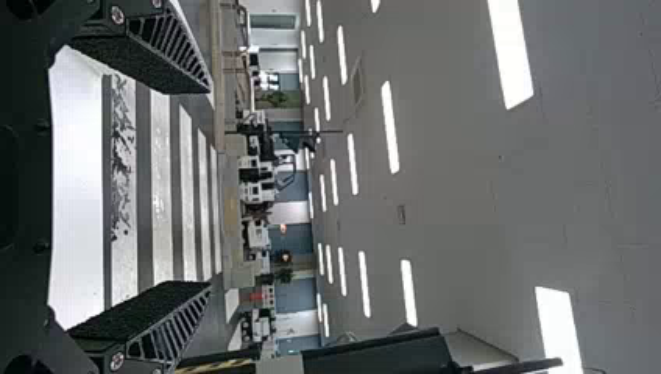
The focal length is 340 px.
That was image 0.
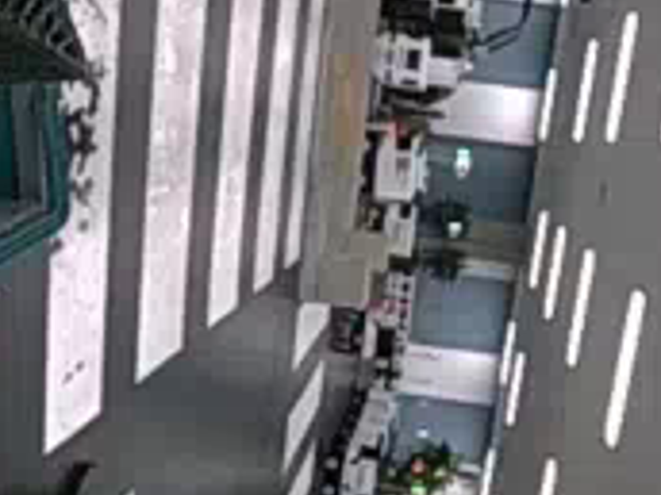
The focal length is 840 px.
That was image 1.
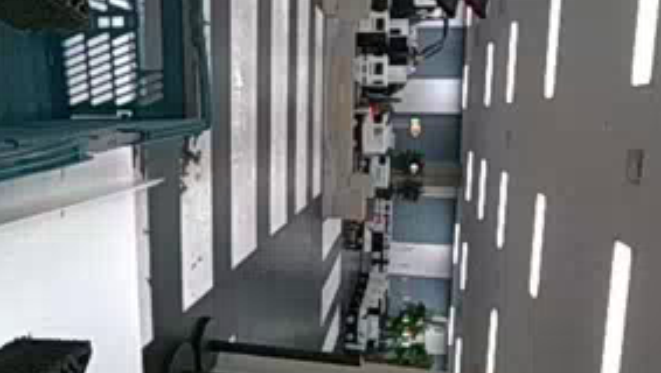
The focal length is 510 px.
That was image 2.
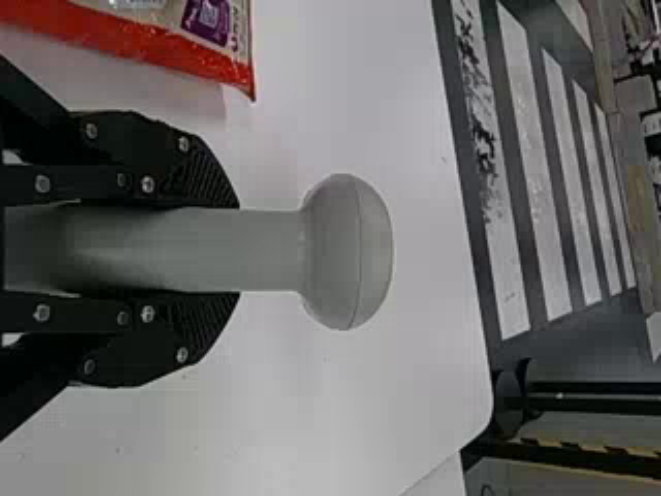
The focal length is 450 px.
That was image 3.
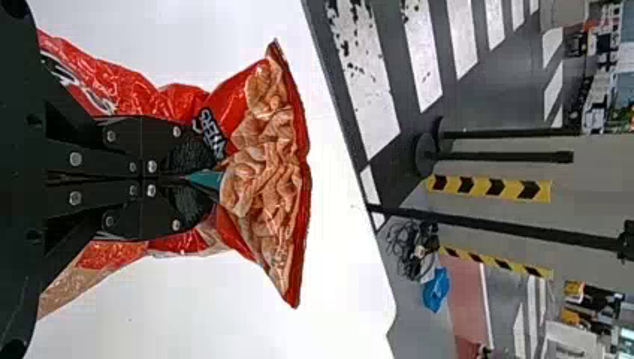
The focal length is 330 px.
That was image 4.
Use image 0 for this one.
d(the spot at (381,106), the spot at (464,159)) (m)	2.44
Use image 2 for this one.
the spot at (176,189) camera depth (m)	2.41
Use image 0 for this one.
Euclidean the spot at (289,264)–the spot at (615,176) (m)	10.97
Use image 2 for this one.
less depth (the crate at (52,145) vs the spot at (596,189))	crate at (52,145)
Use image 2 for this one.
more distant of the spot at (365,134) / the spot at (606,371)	spot at (365,134)
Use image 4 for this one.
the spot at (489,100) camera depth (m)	3.47
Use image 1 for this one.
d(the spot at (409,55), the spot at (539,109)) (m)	3.87
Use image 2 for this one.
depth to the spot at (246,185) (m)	3.52
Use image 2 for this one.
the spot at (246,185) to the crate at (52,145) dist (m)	3.29
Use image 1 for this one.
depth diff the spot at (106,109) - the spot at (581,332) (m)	-5.56
